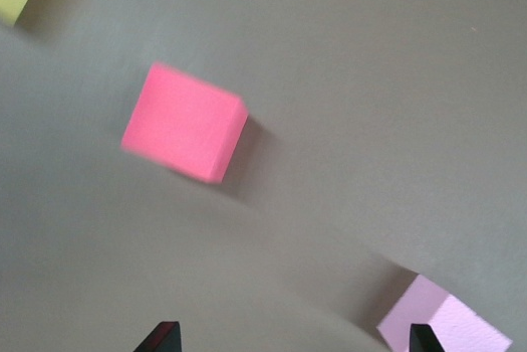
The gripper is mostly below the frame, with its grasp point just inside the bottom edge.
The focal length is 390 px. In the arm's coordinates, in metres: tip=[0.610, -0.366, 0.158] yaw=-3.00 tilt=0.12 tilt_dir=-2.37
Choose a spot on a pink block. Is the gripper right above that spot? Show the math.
Pink block: pixel (447, 330)
Where the gripper would land: (288, 269)
Gap right in the picture ≈ 0.112 m
Gap up in the picture ≈ -0.036 m
Picture right, in the arm's axes = (cos(yaw), sin(yaw)) = (cos(-3.00), sin(-3.00)) = (-0.990, -0.141)
Picture up, in the arm's axes = (-sin(yaw), cos(yaw)) = (0.141, -0.990)
Move = gap right × picture right + gap up × picture up = 0.112 × (-0.990, -0.141) + (-0.036) × (0.141, -0.990) = (-0.116, 0.020) m
New position = tip + move = (0.610, -0.366) + (-0.116, 0.020) = (0.494, -0.346) m
Distance to move = √((-0.116)² + 0.020²) = 0.118 m
Lined up (within 0.02 m)? 0.118 ≥ 0.02, so no
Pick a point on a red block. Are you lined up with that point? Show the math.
Red block: pixel (187, 134)
Where the gripper would land: (288, 269)
Gap right in the picture ≈ -0.066 m
Gap up in the picture ≈ 0.104 m
Picture right, in the arm's axes = (cos(yaw), sin(yaw)) = (cos(-3.00), sin(-3.00)) = (-0.990, -0.141)
Picture up, in the arm's axes = (-sin(yaw), cos(yaw)) = (0.141, -0.990)
Move = gap right × picture right + gap up × picture up = -0.066 × (-0.990, -0.141) + 0.104 × (0.141, -0.990) = (0.080, -0.094) m
New position = tip + move = (0.610, -0.366) + (0.080, -0.094) = (0.690, -0.460) m
Distance to move = √(0.080² + (-0.094)²) = 0.123 m
Lined up (within 0.02 m)? 0.123 ≥ 0.02, so no
